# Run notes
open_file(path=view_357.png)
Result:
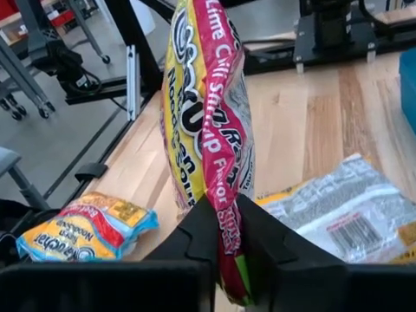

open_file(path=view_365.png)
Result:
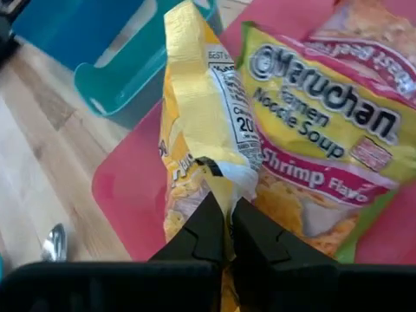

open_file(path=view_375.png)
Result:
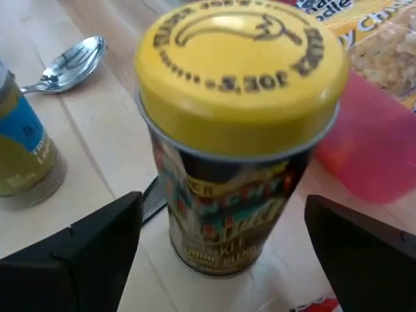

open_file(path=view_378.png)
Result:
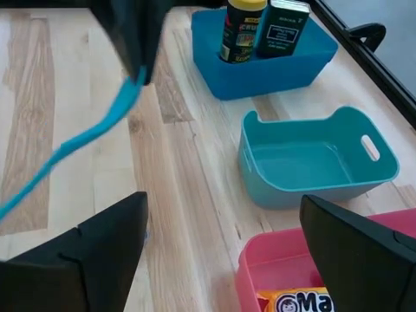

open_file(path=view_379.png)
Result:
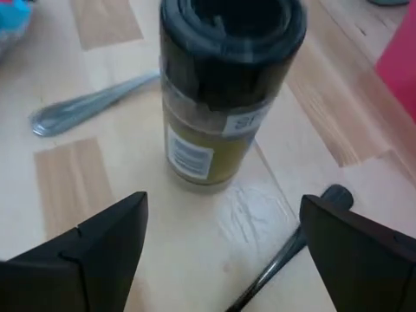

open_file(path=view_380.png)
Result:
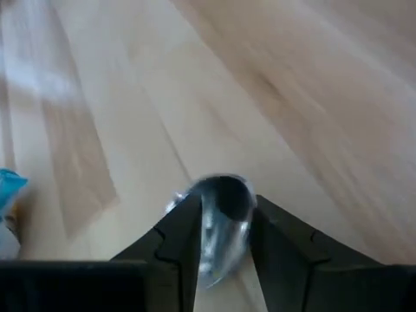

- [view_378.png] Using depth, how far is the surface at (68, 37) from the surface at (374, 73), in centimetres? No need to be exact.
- 50 cm.
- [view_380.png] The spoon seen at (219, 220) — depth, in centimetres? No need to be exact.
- 11 cm.
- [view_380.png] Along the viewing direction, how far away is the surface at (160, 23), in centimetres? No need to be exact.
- 17 cm.
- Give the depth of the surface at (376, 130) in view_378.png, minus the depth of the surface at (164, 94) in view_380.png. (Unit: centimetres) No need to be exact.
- 16 cm.
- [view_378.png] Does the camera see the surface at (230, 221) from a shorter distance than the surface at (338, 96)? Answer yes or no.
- Yes.
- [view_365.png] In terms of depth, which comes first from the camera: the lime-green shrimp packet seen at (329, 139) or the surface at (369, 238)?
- The lime-green shrimp packet seen at (329, 139).
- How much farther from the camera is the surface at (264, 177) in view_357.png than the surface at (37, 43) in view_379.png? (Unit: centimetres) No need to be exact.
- 14 cm.
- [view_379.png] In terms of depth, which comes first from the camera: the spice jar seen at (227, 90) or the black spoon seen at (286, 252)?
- The spice jar.
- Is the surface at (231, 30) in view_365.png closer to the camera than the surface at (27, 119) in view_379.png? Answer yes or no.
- No.
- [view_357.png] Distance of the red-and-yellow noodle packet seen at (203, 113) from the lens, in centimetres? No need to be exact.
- 10 cm.
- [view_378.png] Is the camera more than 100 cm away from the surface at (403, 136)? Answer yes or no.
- No.
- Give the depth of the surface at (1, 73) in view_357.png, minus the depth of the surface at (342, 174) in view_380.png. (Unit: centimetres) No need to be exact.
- 287 cm.
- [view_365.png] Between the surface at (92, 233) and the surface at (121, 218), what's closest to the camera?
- The surface at (121, 218).
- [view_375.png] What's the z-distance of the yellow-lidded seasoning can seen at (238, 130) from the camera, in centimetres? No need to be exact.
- 5 cm.
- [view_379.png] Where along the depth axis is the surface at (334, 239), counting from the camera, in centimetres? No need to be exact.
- 9 cm.
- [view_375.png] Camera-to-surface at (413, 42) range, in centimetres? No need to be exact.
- 14 cm.
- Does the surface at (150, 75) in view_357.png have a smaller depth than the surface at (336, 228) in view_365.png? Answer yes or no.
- No.
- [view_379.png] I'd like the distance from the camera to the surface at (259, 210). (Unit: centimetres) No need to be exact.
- 16 cm.
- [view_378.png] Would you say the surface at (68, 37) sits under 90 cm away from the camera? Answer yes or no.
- Yes.
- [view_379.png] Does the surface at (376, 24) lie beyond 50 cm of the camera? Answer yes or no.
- No.
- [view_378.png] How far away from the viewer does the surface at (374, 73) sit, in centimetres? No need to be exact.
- 47 cm.
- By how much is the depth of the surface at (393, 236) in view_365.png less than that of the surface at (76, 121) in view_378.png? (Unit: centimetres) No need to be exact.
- 16 cm.
